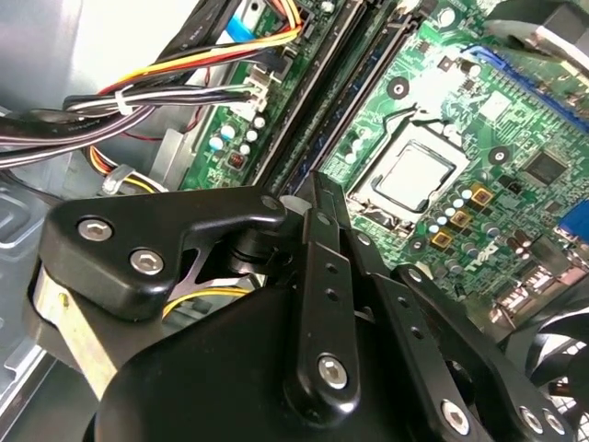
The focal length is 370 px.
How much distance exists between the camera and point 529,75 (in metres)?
0.166

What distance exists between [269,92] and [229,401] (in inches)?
6.61

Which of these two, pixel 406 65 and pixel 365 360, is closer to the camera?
pixel 365 360

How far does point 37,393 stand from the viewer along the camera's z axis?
194 millimetres

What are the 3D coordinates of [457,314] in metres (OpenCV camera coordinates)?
(0.051, 0.030, 0.113)

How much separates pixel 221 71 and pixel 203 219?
0.128m

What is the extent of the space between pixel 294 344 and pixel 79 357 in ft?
0.141

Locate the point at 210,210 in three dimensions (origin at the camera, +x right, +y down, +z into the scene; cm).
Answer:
(-2.3, -0.2, 10.1)

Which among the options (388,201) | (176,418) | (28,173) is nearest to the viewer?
(176,418)

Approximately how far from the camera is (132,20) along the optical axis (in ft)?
0.652

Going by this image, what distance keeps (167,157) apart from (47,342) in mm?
158

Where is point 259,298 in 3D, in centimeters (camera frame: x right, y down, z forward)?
(-0.8, 1.8, 8.4)

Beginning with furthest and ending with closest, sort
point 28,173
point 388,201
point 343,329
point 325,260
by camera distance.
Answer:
1. point 388,201
2. point 28,173
3. point 325,260
4. point 343,329

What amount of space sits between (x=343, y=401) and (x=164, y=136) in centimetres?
20.4

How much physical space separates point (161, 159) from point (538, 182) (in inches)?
9.19

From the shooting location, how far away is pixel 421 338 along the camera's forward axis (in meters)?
0.085

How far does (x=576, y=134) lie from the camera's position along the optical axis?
0.676 feet

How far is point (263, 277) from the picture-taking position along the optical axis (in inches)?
4.69

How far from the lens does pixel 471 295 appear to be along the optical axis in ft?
0.889

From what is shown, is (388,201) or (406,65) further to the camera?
(388,201)

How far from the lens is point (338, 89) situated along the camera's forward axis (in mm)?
191

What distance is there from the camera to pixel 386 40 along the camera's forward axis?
0.560 ft

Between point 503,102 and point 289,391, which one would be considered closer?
point 289,391
